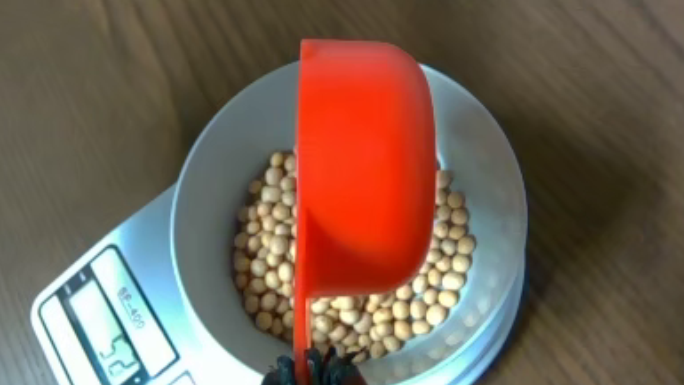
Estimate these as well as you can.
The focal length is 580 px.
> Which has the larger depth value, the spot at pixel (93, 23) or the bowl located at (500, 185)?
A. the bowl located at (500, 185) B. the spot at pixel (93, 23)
B
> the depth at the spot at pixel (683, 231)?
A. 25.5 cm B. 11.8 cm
A
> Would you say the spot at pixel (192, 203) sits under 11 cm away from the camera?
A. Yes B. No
B
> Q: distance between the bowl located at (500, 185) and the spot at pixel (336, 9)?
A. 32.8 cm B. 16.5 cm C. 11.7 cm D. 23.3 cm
B
